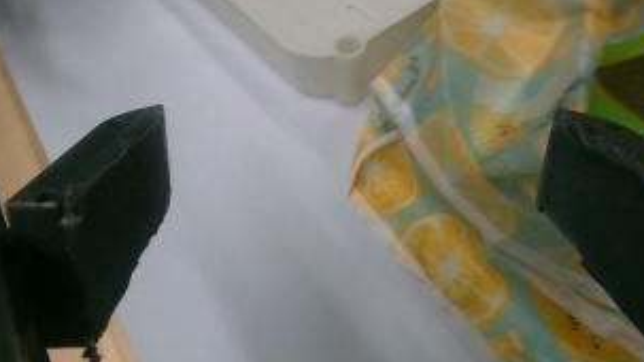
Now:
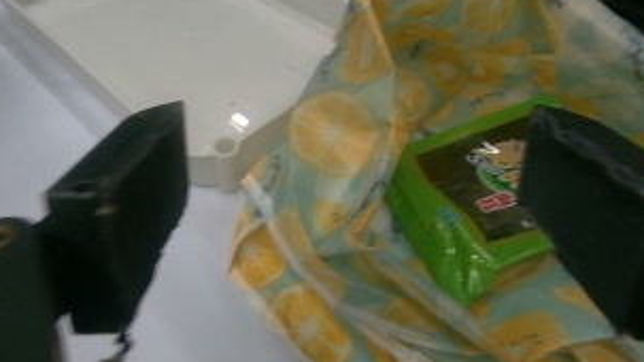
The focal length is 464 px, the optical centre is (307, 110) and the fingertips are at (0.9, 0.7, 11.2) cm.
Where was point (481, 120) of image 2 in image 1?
out of view
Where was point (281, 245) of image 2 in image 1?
[425, 163]
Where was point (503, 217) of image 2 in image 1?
out of view
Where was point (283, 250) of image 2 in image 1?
[428, 168]
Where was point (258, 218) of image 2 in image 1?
[386, 133]
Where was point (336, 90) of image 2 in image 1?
out of view
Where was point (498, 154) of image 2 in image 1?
out of view
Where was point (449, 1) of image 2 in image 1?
out of view
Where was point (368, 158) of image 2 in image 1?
[550, 55]
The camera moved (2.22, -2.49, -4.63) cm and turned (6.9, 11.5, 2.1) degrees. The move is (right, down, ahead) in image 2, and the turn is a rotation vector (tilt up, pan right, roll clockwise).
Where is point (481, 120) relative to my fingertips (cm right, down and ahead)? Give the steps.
Same point in image 1: out of view, so can't triangulate
Depth ≈ 31.3 cm
Right of the camera = (x - centre x) * depth / focal length = (481 - 307) * 31.3 / 464 = 11.7 cm
Down from the camera = (y - centre y) * depth / focal length = (120 - 110) * 31.3 / 464 = 0.7 cm
From the fingertips = (right, down, depth) - fingertips = (11.7, 0.7, 31.3) - (0.9, 0.7, 11.2) = (10.8, 0.0, 20.1) cm
Would closing now pinch that exact spot? no
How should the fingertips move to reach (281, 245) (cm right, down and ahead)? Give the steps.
Same point in image 1: (425, 163)
Lens distortion: small
Corrected for the turn = (425, 163) rotated by (-6.9, -11.5, -2.1) degrees = (334, 216)
Disparity in x = 334 - 281 = 53 px
Pixels from centre = 334 - 307 = 27 px
Depth = (focal length * move right - pixels from centre * move ahead) / disparity = (464 * 2.22 - 27 * (-4.63)) / 53 = (1030.08 - (-125.01)) / 53 = 1155.09 / 53 = 21.8 cm
Right of the camera = (x - centre x) * depth / focal length = (281 - 307) * 21.8 / 464 = -1.2 cm
Down from the camera = (y - centre y) * depth / focal length = (245 - 110) * 21.8 / 464 = 6.3 cm
From the fingertips = (right, down, depth) - fingertips = (-1.2, 6.3, 21.8) - (0.9, 0.7, 11.2) = (-2.1, 5.6, 10.6) cm
Would closing now pinch that exact spot? no
